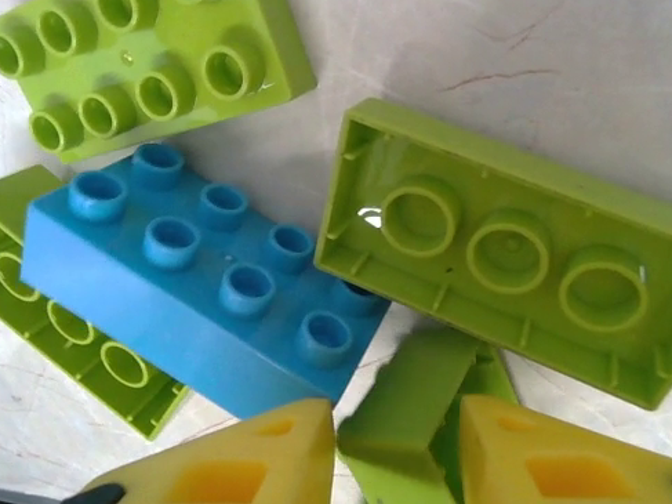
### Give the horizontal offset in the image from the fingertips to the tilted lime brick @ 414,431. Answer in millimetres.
3 millimeters right

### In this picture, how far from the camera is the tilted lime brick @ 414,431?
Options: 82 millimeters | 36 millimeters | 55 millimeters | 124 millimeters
82 millimeters

